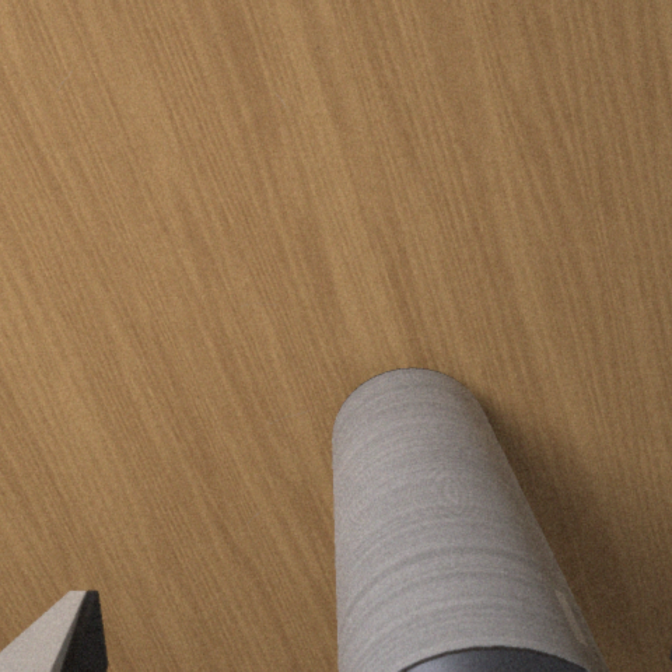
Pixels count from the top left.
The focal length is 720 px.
[INFO] left or right from the fingertips to the can at <441, 541>: right
[INFO] the can at <441, 541> depth along approach from the gripper tips (centimetres): 2.1
[INFO] forward gripper travel left to the point at <164, 611> (centimetres): 11.9
[INFO] lateral gap from the jaws to the point at <164, 611> (centimetres): left: 6.5
